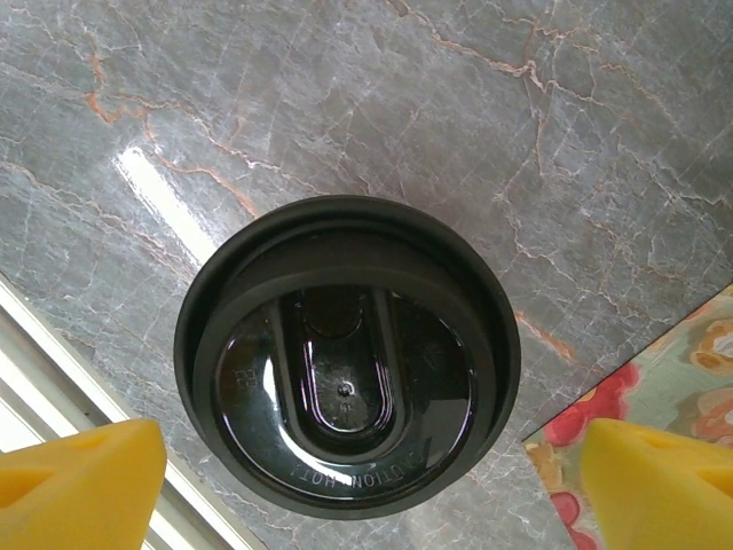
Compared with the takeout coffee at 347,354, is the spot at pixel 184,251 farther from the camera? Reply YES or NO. YES
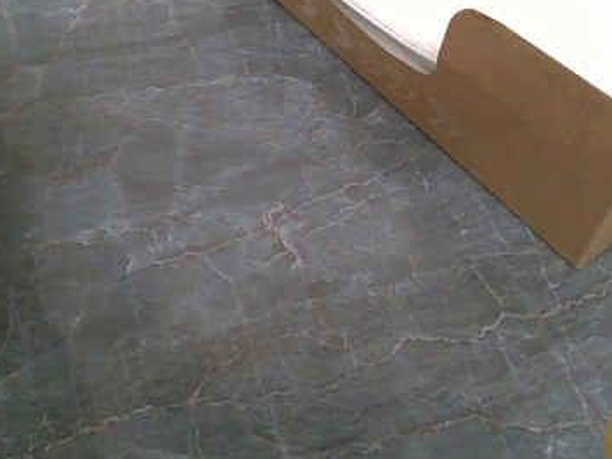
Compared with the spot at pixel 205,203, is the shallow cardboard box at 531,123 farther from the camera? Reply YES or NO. NO
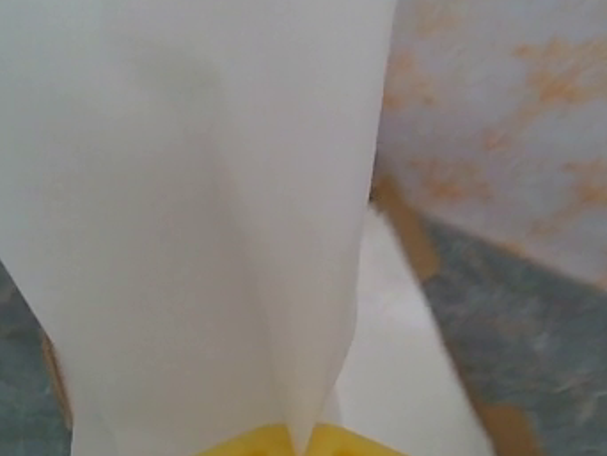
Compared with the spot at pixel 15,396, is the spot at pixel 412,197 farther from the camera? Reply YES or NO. YES
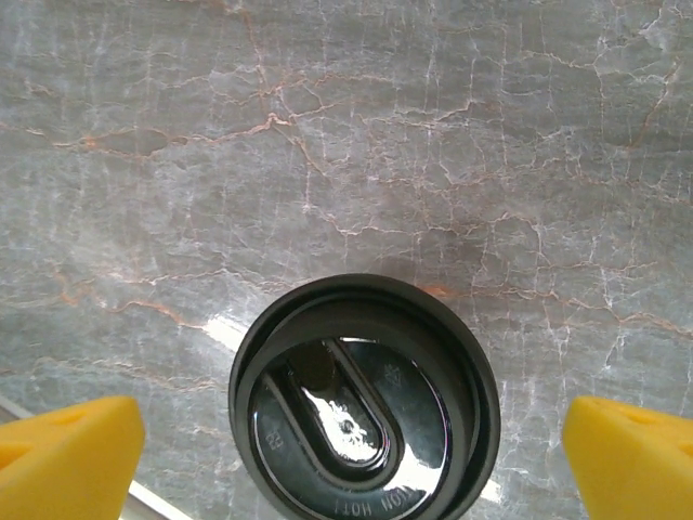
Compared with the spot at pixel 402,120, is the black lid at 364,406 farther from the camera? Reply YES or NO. NO
